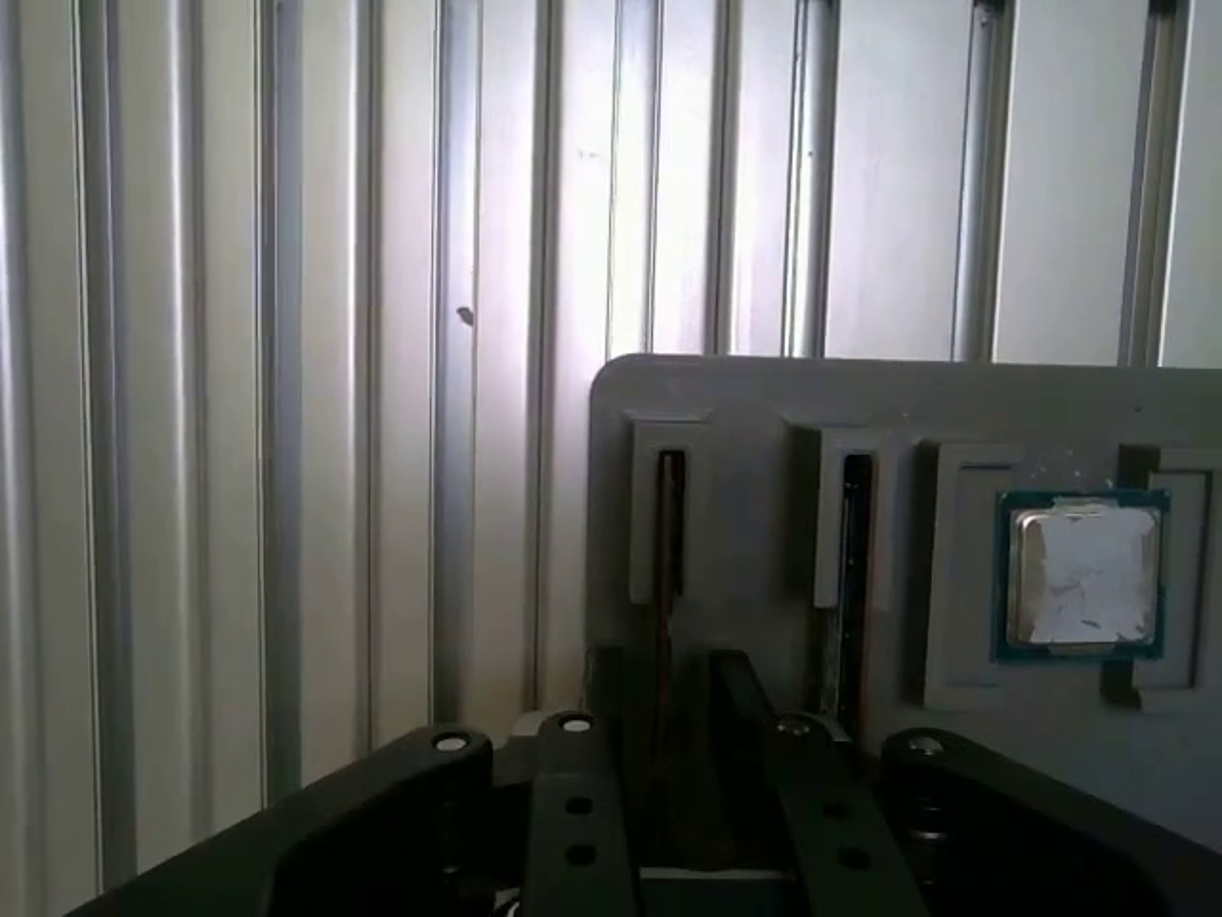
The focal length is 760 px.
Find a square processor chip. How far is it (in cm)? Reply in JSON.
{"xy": [1079, 554], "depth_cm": 15.6}
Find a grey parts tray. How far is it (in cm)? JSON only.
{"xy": [951, 438], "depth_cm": 16.4}
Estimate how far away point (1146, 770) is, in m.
0.173
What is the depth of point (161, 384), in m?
0.171
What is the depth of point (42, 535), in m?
0.174
